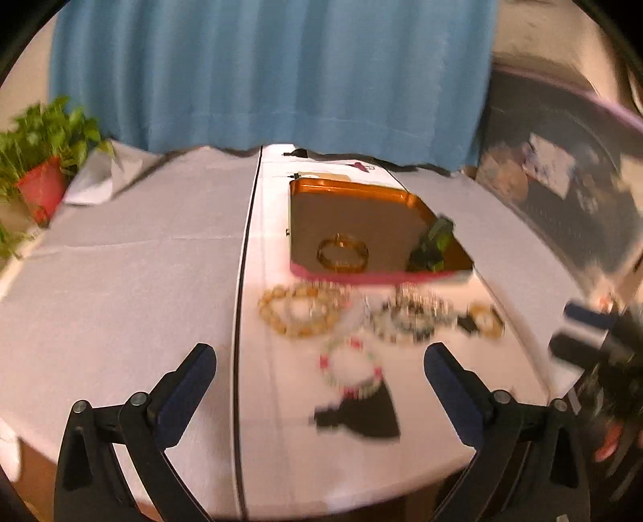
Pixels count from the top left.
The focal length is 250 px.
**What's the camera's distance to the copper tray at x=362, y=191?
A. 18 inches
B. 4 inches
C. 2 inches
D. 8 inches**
A

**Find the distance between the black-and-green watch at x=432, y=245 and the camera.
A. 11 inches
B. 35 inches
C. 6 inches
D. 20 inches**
A

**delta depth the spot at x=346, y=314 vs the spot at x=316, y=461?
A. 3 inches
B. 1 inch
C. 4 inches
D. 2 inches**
C

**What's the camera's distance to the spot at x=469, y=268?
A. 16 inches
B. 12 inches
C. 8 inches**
B

